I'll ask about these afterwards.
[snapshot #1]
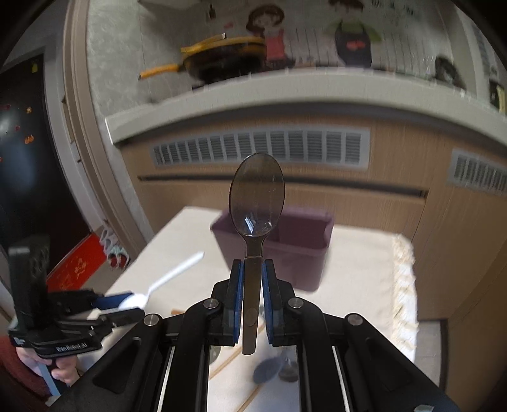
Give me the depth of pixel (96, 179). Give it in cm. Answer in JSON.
{"answer_cm": 55.3}
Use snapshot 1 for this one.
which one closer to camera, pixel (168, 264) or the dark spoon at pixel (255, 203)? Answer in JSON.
{"answer": "dark spoon at pixel (255, 203)"}
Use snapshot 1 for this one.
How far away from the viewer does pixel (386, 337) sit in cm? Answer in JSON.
{"answer_cm": 19.4}
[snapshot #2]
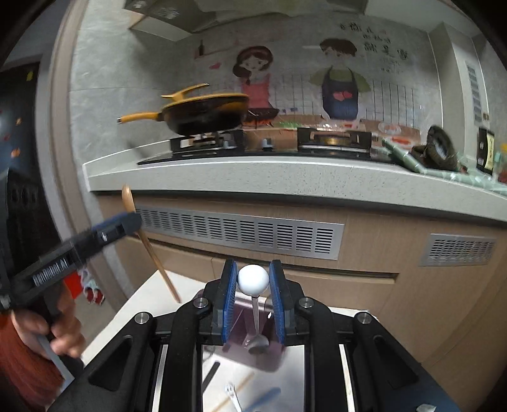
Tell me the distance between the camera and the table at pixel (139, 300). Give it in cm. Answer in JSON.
{"answer_cm": 44.4}
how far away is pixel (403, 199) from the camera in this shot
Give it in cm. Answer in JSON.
{"answer_cm": 24.1}
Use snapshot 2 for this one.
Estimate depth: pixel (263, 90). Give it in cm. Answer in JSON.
{"answer_cm": 75.8}
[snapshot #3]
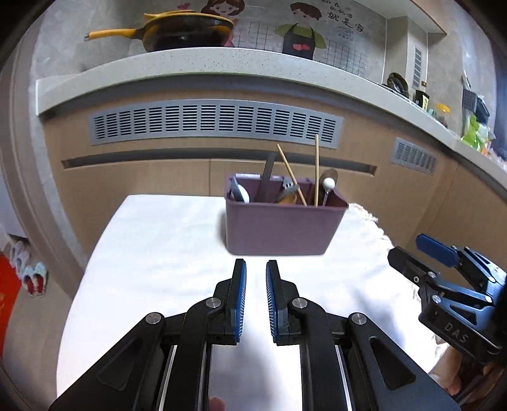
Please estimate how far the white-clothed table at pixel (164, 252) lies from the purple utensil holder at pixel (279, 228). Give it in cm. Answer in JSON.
{"answer_cm": 19.1}
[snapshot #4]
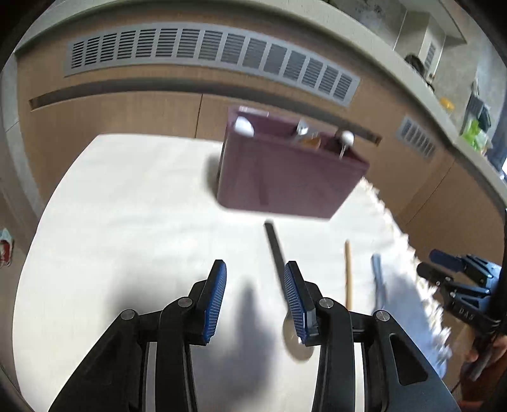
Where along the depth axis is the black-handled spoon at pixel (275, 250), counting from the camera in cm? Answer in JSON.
{"answer_cm": 21.9}
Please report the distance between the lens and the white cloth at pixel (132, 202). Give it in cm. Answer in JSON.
{"answer_cm": 20.4}
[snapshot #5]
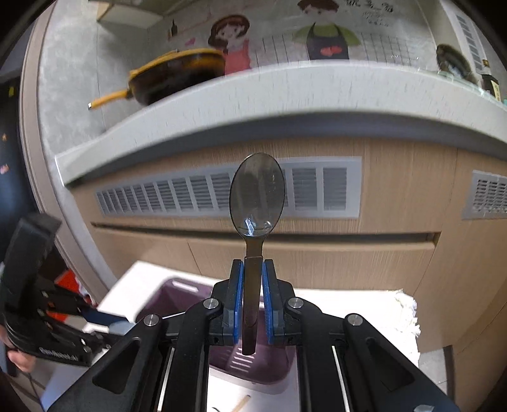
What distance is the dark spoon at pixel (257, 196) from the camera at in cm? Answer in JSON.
{"answer_cm": 10.8}
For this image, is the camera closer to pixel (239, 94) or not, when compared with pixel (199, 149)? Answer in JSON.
{"answer": true}
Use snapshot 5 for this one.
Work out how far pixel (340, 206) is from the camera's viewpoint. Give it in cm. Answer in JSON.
{"answer_cm": 23.2}
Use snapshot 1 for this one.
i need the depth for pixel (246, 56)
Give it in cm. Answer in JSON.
{"answer_cm": 46.1}
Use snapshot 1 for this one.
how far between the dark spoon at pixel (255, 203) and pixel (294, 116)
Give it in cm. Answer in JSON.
{"answer_cm": 29.9}
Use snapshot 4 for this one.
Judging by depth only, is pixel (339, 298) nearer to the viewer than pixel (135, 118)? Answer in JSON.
{"answer": true}
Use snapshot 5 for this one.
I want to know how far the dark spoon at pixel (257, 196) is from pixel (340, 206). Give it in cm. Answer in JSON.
{"answer_cm": 16.7}
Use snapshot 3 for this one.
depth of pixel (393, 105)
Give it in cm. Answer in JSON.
{"answer_cm": 33.1}
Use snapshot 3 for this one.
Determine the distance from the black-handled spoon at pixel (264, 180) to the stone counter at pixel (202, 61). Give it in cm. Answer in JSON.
{"answer_cm": 25.1}
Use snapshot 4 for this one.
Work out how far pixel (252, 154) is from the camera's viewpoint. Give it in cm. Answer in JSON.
{"answer_cm": 18.8}
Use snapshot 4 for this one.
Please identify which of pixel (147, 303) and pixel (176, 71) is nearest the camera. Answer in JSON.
{"answer": "pixel (147, 303)"}
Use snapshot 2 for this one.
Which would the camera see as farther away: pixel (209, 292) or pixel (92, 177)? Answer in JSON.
{"answer": "pixel (92, 177)"}
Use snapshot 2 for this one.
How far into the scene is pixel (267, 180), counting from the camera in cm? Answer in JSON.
{"answer_cm": 31.0}
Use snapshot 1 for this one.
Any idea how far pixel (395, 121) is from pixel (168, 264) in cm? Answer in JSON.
{"answer_cm": 55.4}
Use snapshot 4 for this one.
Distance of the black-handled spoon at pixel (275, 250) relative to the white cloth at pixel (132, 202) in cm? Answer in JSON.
{"answer_cm": 18.1}
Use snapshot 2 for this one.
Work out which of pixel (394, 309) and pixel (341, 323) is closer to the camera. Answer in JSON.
{"answer": "pixel (341, 323)"}
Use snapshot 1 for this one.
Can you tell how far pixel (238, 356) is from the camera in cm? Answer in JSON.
{"answer_cm": 22.9}
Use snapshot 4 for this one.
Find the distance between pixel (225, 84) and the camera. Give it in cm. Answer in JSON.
{"answer_cm": 28.4}
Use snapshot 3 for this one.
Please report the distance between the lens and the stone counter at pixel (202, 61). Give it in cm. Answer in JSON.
{"answer_cm": 26.4}
